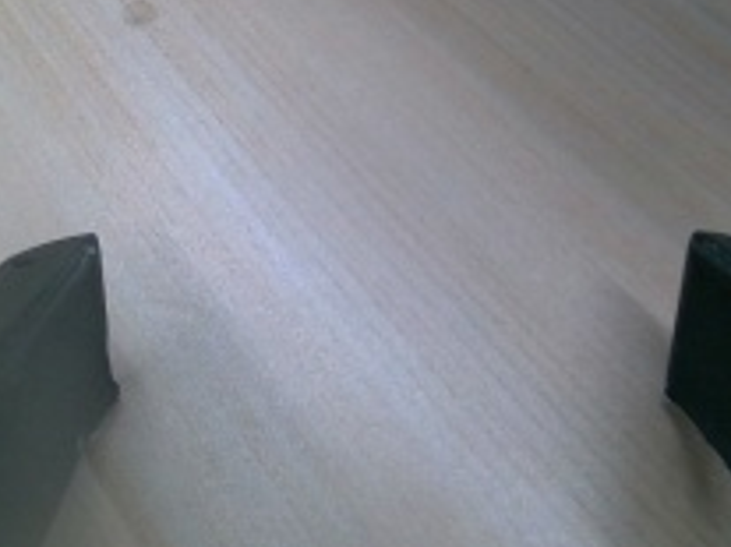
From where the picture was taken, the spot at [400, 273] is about 0.11 meters away.
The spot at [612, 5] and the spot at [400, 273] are 0.07 meters apart.
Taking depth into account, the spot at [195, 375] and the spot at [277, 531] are 0.02 meters apart.
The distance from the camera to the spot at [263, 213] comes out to 0.12 meters.
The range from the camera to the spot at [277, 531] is 0.10 meters.
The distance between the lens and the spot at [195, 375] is 0.11 meters.
